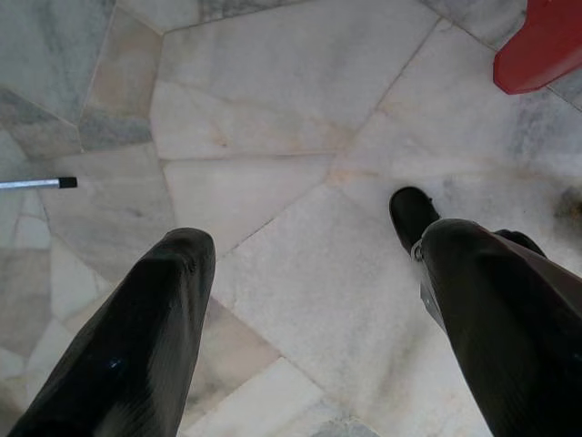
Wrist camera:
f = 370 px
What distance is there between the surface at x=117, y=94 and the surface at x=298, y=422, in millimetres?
About 723 millimetres.
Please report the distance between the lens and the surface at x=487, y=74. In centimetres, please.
About 57.1 centimetres.
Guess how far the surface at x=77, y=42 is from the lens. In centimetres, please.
About 69.9 centimetres.
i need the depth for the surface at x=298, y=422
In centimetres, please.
About 71.6 centimetres.
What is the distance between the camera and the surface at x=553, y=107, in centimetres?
About 56.0 centimetres.
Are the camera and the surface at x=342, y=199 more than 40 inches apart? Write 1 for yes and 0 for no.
0
